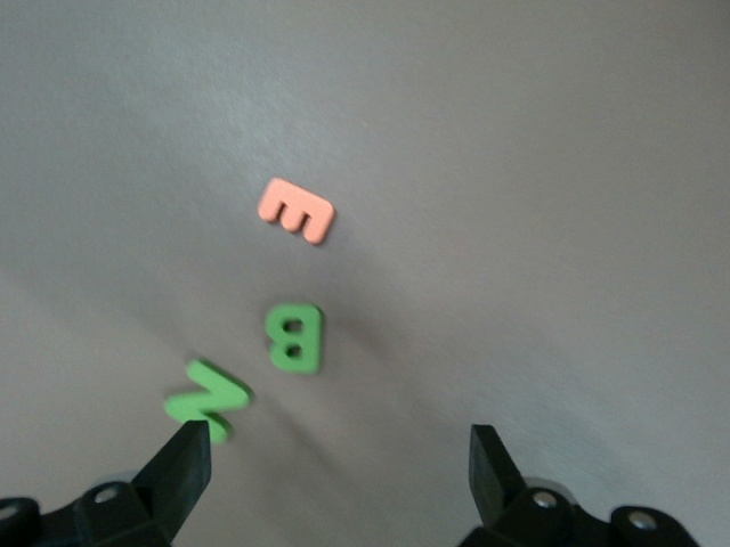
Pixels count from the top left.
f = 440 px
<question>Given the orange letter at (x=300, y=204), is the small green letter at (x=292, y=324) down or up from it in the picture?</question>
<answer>down</answer>
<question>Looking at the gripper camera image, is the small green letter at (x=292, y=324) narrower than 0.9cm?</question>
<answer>no</answer>
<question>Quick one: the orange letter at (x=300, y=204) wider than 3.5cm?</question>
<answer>no</answer>
